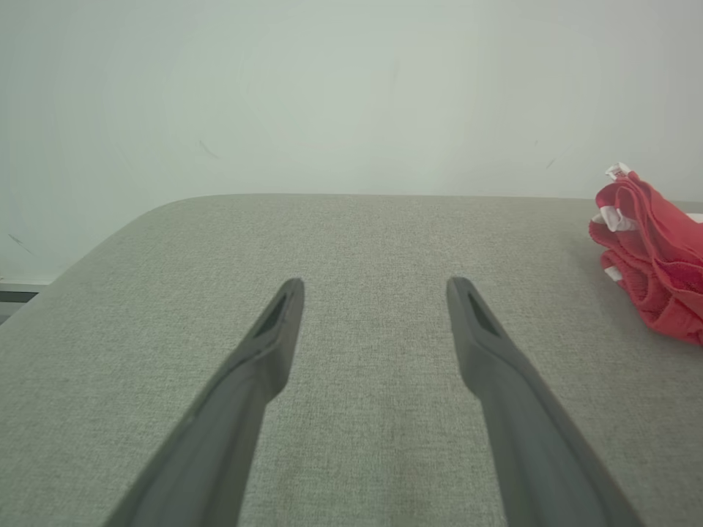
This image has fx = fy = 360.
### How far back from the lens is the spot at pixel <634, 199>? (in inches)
Close to 9.4 inches.

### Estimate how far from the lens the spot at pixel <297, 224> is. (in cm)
Around 39.3 centimetres.

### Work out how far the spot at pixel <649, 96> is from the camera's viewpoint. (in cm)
That's 53.2 centimetres.

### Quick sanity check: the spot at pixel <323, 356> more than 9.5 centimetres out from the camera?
Yes

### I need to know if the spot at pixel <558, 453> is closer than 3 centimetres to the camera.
No

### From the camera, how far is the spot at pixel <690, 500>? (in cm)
Around 15.1 centimetres.

